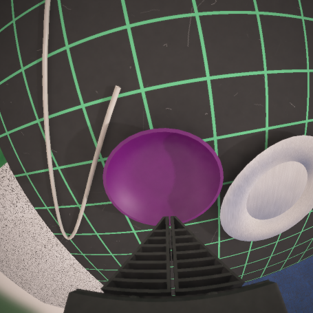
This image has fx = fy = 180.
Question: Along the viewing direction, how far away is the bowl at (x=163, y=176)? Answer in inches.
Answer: about 7 in

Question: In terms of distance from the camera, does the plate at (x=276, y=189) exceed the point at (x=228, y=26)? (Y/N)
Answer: Y

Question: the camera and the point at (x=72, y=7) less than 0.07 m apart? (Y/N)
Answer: N

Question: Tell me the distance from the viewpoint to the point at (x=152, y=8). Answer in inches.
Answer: about 4 in

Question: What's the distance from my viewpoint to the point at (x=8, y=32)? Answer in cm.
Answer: about 11 cm

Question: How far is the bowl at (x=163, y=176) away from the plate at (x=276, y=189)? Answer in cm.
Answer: about 14 cm

